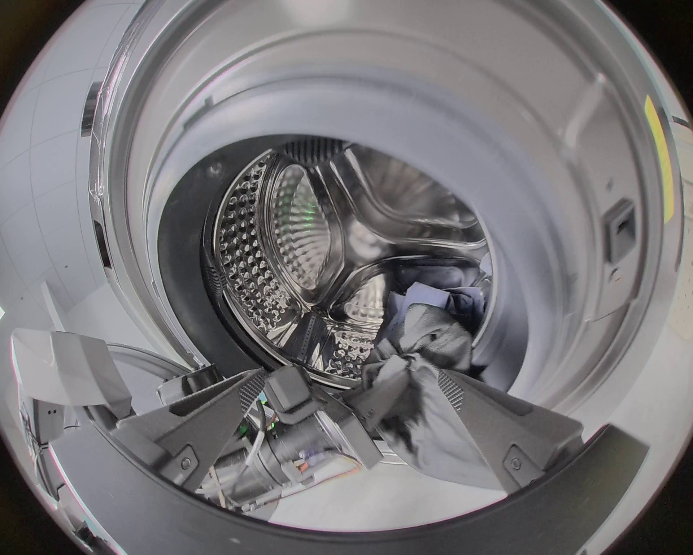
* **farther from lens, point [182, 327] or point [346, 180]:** point [346, 180]
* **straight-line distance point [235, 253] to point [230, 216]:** 3.1 in
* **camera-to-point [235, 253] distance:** 14.2 in
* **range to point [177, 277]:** 5.4 in
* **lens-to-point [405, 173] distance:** 11.8 in
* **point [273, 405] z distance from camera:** 4.8 in
